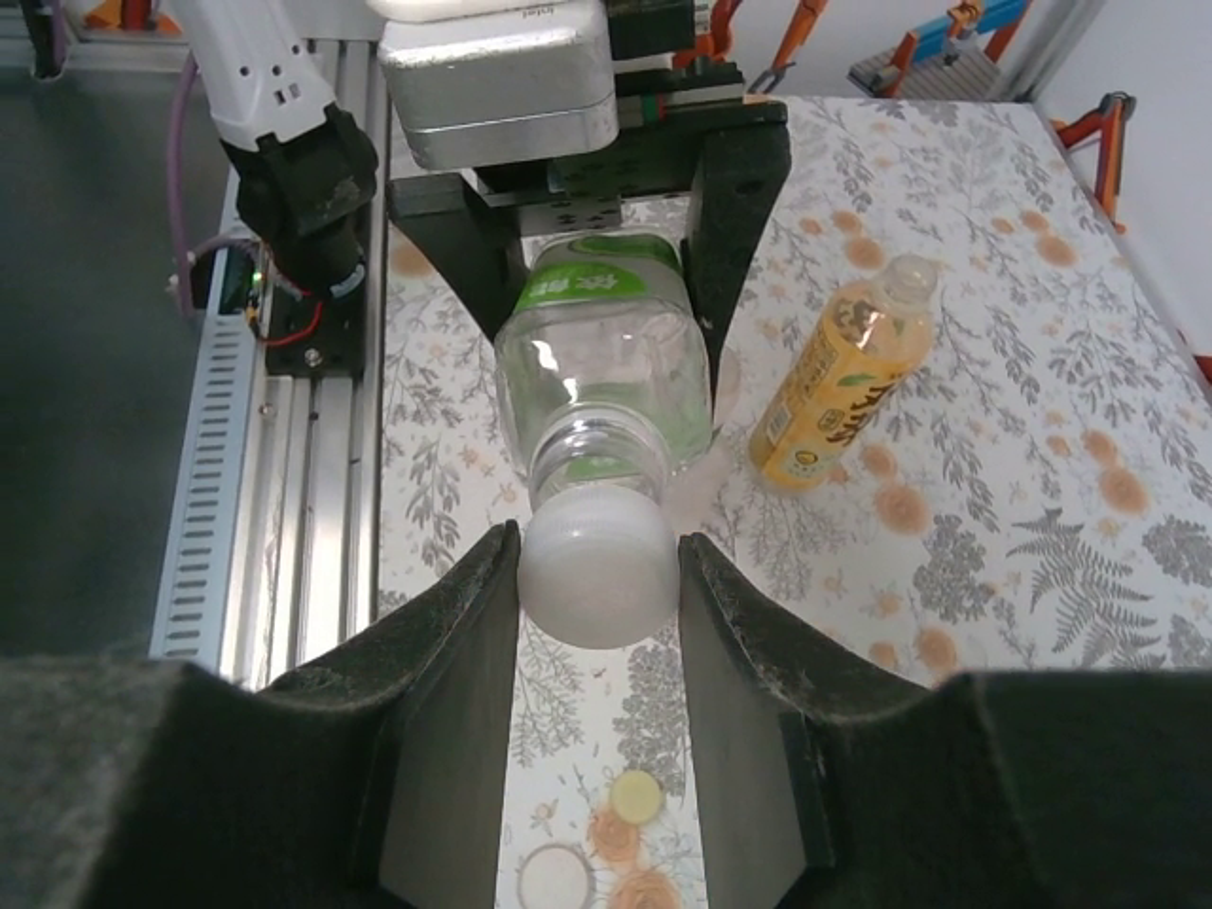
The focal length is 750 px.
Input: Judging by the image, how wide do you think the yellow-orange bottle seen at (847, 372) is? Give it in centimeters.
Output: Around 5.4 cm.
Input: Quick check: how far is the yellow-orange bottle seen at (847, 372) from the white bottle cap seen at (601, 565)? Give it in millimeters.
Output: Around 318 mm.
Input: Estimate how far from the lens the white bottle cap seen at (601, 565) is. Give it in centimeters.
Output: Around 13.8 cm.
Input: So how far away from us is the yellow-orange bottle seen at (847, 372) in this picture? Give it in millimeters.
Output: Around 418 mm.
